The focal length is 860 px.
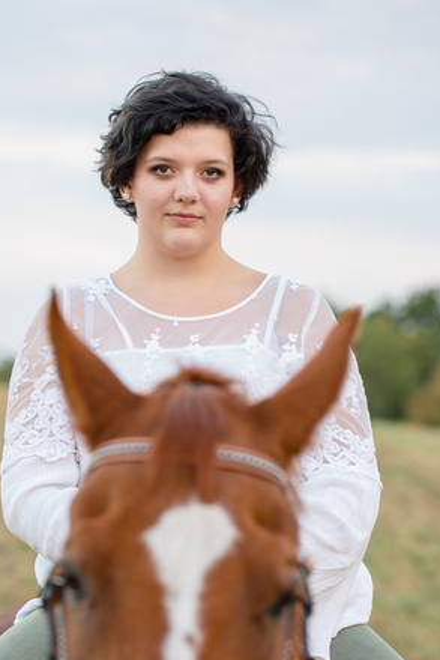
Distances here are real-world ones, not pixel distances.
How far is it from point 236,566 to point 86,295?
172 cm

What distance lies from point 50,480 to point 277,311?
969 mm

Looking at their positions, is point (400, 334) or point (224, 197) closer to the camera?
point (224, 197)

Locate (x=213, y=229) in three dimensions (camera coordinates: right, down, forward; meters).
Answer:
(-0.02, -0.36, 3.09)

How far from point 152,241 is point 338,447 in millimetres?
1042

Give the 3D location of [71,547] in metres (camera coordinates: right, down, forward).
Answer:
(-0.27, 0.39, 1.54)

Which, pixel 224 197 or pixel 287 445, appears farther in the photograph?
pixel 224 197

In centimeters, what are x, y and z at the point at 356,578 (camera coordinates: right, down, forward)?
(47, 85, 291)

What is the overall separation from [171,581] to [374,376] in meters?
65.2

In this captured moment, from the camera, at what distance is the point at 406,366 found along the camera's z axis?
65853 mm

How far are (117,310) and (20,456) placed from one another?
636mm

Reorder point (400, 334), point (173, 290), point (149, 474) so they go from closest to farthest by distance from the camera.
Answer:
point (149, 474) < point (173, 290) < point (400, 334)

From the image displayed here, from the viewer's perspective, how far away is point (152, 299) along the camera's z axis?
302 centimetres

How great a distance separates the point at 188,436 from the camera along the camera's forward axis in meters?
1.54

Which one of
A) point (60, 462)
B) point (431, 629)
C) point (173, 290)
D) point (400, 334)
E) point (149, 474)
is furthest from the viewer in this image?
point (400, 334)

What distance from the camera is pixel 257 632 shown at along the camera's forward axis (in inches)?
59.8

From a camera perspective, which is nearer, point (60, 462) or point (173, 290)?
point (60, 462)

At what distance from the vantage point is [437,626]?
1046 centimetres

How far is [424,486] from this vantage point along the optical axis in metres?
19.3

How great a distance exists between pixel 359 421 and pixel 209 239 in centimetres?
87

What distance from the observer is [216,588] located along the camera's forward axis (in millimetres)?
1455

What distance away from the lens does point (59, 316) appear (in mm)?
1757

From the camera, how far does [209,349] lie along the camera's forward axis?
112 inches
